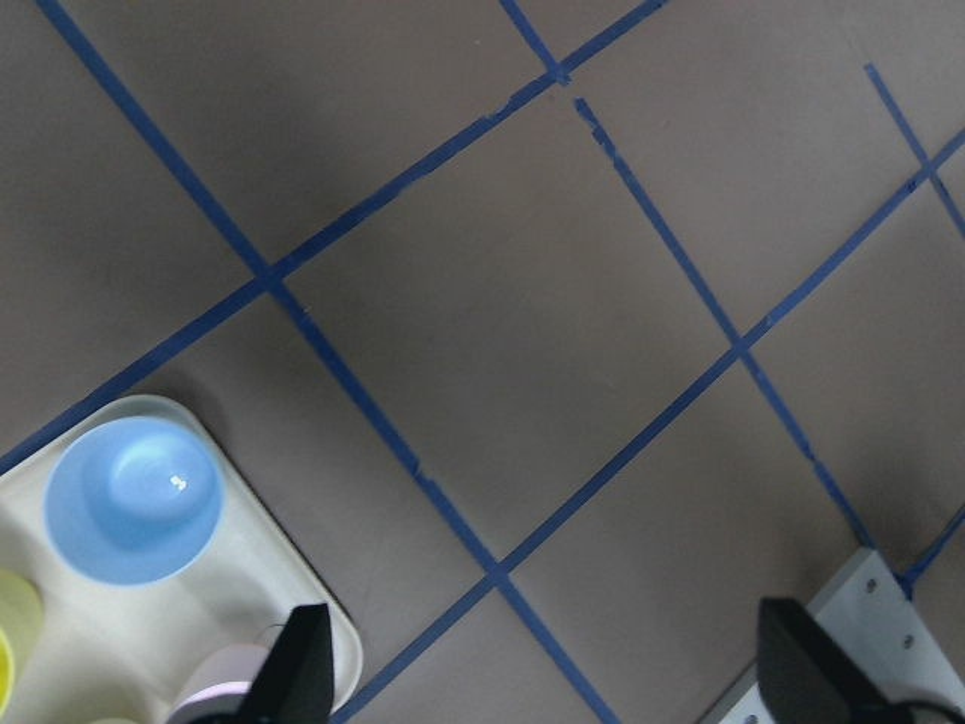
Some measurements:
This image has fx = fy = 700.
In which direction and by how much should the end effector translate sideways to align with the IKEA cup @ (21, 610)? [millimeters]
About 242 mm left, I think.
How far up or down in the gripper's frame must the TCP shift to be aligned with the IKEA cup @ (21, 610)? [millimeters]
It's 82 mm down in the gripper's frame.
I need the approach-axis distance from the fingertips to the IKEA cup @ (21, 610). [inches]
The IKEA cup @ (21, 610): 6.9 in.
